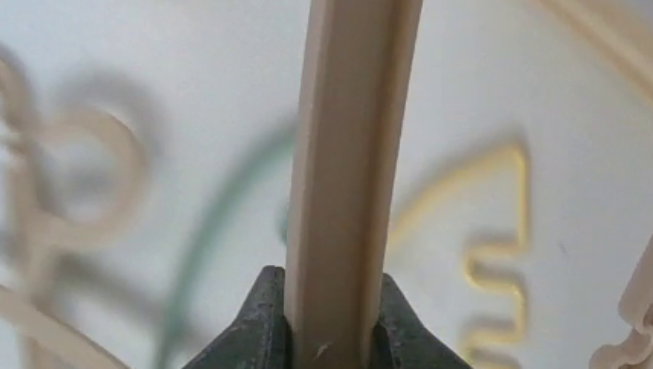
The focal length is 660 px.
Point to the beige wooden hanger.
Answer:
(360, 69)

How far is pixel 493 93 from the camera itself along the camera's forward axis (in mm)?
355

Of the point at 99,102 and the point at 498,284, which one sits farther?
the point at 99,102

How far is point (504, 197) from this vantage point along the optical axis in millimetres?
352

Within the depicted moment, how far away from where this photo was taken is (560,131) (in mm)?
349

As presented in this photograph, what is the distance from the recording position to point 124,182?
0.39 m

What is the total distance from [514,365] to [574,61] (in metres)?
0.17

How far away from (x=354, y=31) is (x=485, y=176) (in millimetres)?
265

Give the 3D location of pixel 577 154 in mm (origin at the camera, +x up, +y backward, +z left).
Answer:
(16, -347, -134)

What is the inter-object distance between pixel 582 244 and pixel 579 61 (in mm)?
97

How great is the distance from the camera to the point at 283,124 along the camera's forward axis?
374 millimetres

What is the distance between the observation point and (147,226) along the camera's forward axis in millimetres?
385

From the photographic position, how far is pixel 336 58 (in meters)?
0.10

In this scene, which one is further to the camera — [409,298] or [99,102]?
[99,102]

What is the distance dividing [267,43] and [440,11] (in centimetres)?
9.8

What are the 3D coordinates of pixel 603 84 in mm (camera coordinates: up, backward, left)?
(53, -346, -147)

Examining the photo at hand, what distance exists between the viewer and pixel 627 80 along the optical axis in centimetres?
34.4
